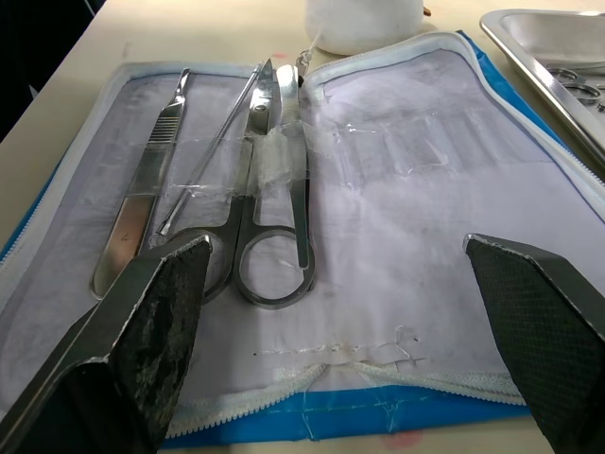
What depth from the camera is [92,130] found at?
0.135 metres

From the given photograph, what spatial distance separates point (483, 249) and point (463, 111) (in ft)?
0.221

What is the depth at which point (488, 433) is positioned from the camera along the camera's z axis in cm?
7.2

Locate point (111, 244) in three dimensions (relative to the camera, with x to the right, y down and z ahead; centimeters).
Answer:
(-5.2, 0.6, 10.1)

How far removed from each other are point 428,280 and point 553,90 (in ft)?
0.370

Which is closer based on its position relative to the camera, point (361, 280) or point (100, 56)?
point (361, 280)

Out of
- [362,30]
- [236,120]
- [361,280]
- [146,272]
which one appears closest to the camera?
[146,272]

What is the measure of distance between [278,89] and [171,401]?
0.121 m

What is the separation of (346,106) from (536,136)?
0.219 ft

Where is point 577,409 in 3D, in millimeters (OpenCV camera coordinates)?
(45, 30, 60)

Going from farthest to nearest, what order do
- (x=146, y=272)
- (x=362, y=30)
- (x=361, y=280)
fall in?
(x=362, y=30), (x=361, y=280), (x=146, y=272)

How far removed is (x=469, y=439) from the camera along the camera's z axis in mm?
71

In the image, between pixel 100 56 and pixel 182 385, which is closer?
pixel 182 385

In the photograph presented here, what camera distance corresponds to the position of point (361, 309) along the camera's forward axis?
0.088m

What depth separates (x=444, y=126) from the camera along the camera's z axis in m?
0.132

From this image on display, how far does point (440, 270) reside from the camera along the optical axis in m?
0.095

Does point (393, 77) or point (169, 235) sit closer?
point (169, 235)

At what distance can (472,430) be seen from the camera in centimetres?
7.2

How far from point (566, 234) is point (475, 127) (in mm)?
49

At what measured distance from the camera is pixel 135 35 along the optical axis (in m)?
0.210

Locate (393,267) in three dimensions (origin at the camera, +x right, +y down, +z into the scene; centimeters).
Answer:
(2.3, 1.2, 9.6)

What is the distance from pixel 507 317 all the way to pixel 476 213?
3.6cm

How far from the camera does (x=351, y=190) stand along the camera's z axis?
114 mm
